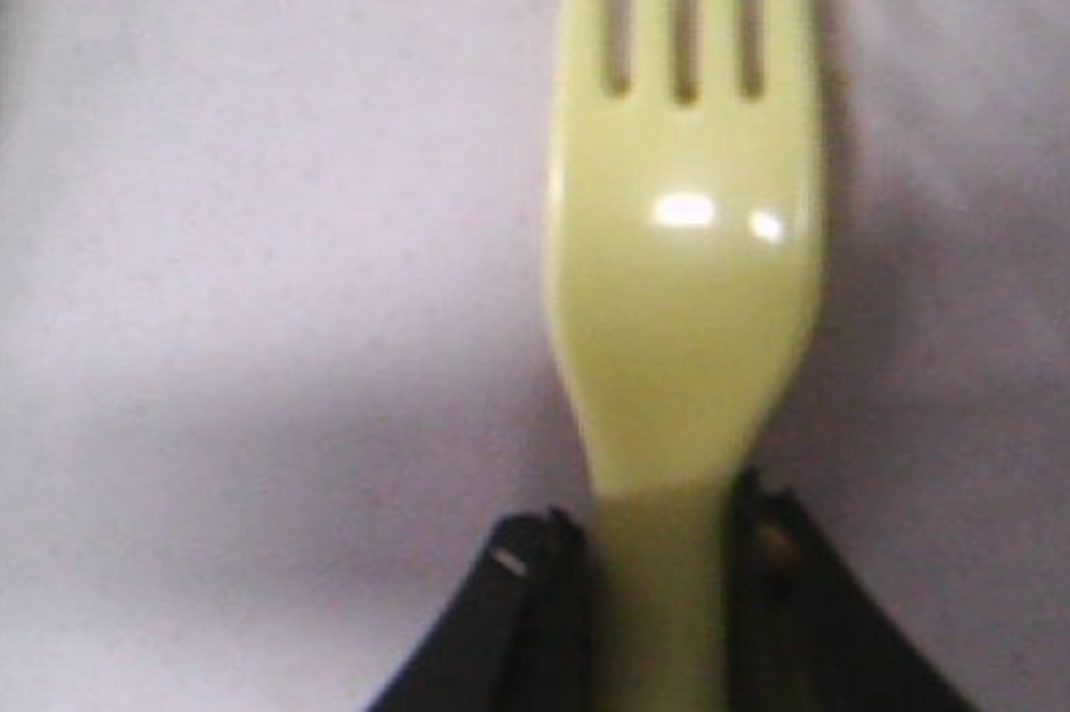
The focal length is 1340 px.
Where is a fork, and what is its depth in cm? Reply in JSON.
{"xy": [683, 175], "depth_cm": 11.4}
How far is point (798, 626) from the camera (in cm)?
9.1
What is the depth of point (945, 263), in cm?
12.1
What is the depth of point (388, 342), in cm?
13.1
